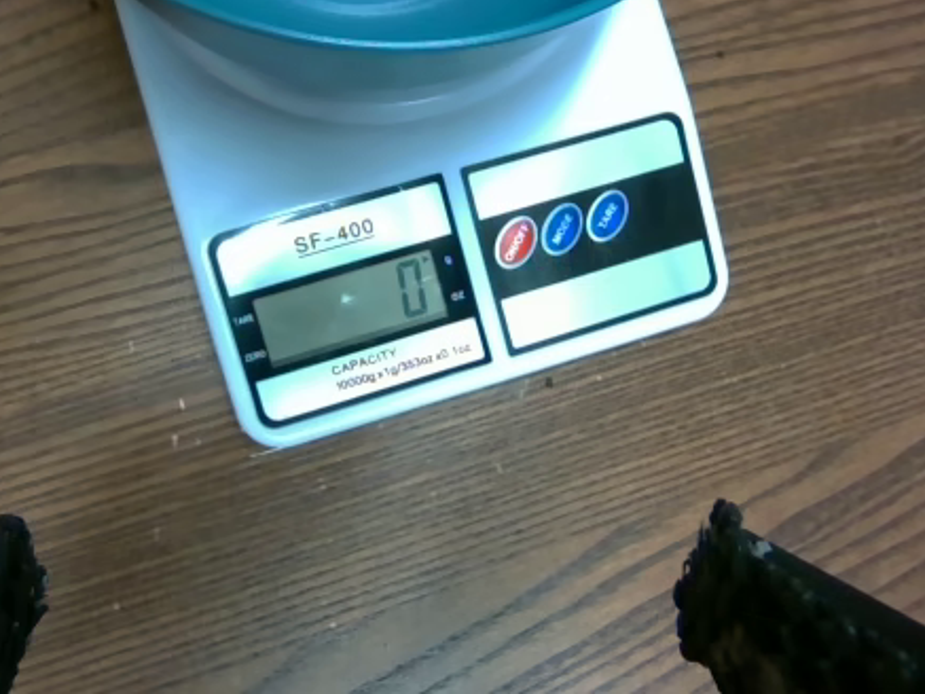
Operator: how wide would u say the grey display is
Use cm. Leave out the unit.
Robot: 2.0
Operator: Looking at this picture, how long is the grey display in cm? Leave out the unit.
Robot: 5.1
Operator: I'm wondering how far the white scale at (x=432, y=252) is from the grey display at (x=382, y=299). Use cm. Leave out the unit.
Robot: 2.0
